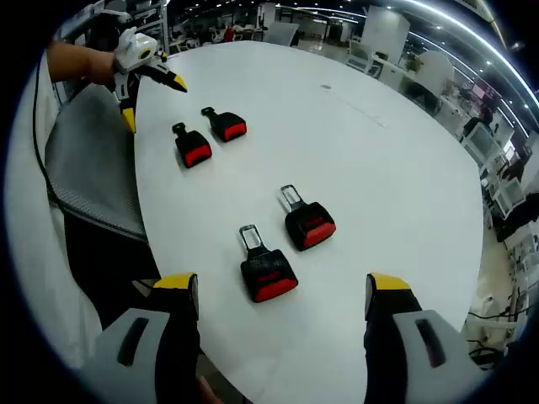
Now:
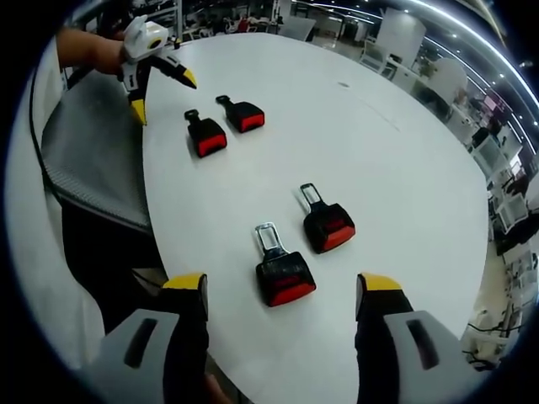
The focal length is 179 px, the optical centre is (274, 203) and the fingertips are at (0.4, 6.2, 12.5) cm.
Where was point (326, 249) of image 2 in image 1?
[307, 246]
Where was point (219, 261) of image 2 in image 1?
[208, 261]
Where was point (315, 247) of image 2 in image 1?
[297, 245]
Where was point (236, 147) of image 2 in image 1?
[221, 156]
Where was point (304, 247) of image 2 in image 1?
[286, 245]
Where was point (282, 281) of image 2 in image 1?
[264, 277]
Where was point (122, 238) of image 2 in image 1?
[120, 246]
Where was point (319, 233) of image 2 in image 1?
[299, 231]
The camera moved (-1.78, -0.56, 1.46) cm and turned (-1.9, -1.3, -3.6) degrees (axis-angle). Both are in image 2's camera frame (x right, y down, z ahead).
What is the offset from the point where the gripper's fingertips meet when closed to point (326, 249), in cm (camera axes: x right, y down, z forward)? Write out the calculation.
In image 1: (307, 246)
Lens distortion: small
With the camera's turn undone = (307, 246) rotated by (1.9, 1.3, 3.6) degrees = (308, 242)
Shift in x = 308 - 326 = -18 px
Pixels from centre = 308 - 274 = 34 px
Depth = (focal length · move right - pixels from centre · move ahead) / shift = (179 · (-1.78) - 34 · 1.46) / (-18) = (-318.62 - 49.64) / (-18) = -368.26 / (-18) = 20.5 cm
Right of the camera ≈ 6.3 cm
Down from the camera ≈ 5.6 cm
From the fingertips = (right, down, depth) - fingertips = (6.3, 5.6, 20.5) - (0.4, 6.2, 12.5) = (5.9, -0.6, 8.0) cm
If I closed now, would that point be between the fingertips? no
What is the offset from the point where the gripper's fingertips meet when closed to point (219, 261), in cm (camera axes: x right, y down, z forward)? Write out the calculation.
In image 1: (208, 261)
Lens distortion: too large to triangulate
Estimated depth ≈ 18.5 cm
Right of the camera ≈ -6.1 cm
Down from the camera ≈ 6.5 cm
From the fingertips = (right, down, depth) - fingertips = (-6.1, 6.5, 18.5) - (0.4, 6.2, 12.5) = (-6.5, 0.3, 6.0) cm
If I closed now, would that point be between the fingertips? no
